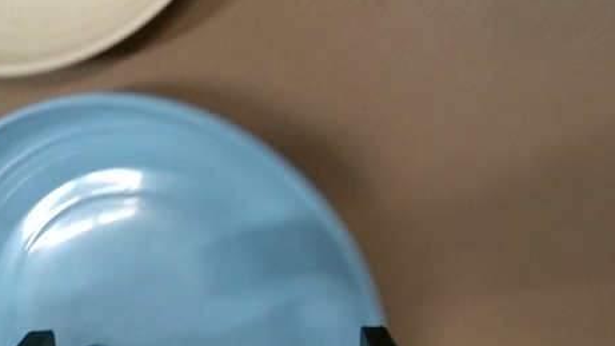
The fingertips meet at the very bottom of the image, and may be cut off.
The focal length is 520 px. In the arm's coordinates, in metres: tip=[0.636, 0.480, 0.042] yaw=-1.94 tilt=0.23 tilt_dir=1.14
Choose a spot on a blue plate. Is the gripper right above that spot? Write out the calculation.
Blue plate: at (127, 225)
Spot straight below the gripper: (239, 287)
Error right in the picture ≈ -0.046 m
Error up in the picture ≈ 0.023 m
Picture right, in the arm's axes = (cos(yaw), sin(yaw)) = (cos(-1.94), sin(-1.94)) = (-0.361, -0.933)
Picture up, in the arm's axes = (-sin(yaw), cos(yaw)) = (0.933, -0.361)
Move = error right · picture right + error up · picture up = -0.046 · (-0.361, -0.933) + 0.023 · (0.933, -0.361) = (0.038, 0.035) m
New position = tip + move = (0.636, 0.480) + (0.038, 0.035) = (0.674, 0.515) m
Length of the move = √(0.038² + 0.035²) = 0.052 m
Lined up (within 0.02 m)? 0.052 ≥ 0.02, so no
